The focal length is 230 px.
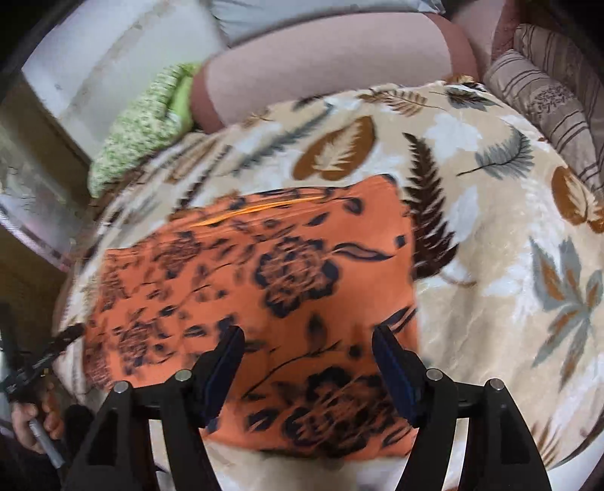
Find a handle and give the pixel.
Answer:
(34, 426)

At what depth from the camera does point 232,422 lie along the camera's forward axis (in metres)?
0.148

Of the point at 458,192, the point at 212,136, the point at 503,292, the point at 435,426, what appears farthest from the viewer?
the point at 212,136

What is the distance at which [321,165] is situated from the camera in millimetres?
293

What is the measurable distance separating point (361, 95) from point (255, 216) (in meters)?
0.343

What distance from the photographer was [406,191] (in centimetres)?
22.7

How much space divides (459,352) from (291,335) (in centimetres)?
13.2

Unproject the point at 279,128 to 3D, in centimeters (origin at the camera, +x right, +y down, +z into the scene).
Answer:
(-4.9, -26.0, 38.5)

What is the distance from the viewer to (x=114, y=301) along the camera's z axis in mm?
267

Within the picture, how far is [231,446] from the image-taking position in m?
0.151

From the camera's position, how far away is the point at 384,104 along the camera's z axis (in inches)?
12.76

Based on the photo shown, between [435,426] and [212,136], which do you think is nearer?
[435,426]

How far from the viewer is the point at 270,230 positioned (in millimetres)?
234

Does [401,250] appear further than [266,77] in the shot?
No

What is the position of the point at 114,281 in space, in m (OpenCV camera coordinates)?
(-0.322, 0.029, 0.293)

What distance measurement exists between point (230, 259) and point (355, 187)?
0.492ft

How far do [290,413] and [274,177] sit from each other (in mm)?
290

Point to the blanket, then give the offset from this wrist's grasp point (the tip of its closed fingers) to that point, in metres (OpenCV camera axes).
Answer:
(491, 264), offset (0.149, -0.036, 0.013)

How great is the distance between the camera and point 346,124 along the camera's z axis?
0.323 m
